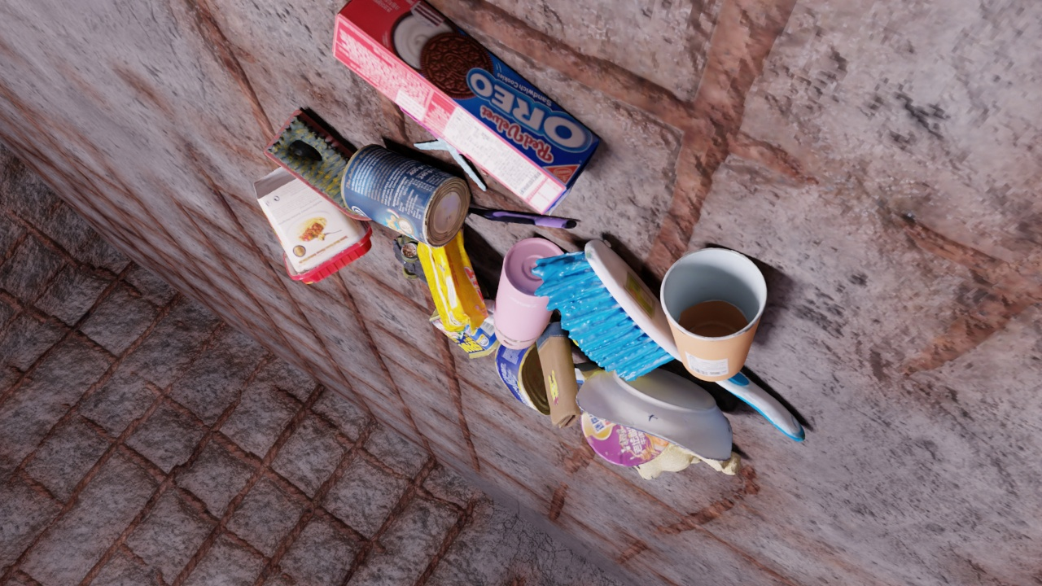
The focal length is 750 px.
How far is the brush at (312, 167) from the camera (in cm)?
84.7
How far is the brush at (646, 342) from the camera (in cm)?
72.0
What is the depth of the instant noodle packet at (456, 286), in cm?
85.0
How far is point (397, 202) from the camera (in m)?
0.718
